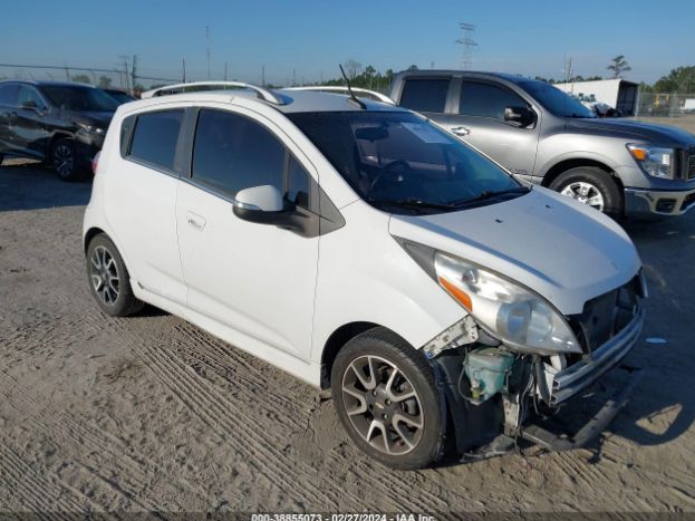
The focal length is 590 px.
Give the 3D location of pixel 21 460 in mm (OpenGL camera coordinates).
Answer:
(-1664, -1020, -3014)

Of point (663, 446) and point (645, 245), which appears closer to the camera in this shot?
point (663, 446)

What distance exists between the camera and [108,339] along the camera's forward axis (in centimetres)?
437

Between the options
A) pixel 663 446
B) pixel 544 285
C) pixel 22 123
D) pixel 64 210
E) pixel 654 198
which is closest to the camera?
pixel 544 285

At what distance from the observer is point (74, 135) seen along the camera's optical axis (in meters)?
10.8

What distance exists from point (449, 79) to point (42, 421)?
6747mm

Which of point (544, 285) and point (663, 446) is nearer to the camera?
point (544, 285)

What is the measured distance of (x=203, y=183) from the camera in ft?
12.1

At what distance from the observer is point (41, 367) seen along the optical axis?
13.0ft

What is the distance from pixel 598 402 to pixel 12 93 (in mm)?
12456

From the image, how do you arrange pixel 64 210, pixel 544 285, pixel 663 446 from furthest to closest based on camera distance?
pixel 64 210 > pixel 663 446 > pixel 544 285

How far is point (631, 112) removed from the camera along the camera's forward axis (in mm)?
31354

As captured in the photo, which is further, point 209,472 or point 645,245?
point 645,245

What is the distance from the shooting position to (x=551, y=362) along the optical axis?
2.56 metres

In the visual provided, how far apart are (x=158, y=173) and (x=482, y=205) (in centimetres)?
218

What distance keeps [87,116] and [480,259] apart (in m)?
10.0

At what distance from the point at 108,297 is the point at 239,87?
200 centimetres

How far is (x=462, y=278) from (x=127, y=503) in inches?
72.8

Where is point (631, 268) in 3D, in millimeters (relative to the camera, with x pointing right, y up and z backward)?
(1497, -41, -3098)

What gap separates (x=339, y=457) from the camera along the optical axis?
9.94 ft

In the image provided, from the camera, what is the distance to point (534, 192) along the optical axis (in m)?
3.83

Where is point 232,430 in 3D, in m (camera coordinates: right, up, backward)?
(-0.64, -0.94, -3.27)

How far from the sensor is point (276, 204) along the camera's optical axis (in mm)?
3005
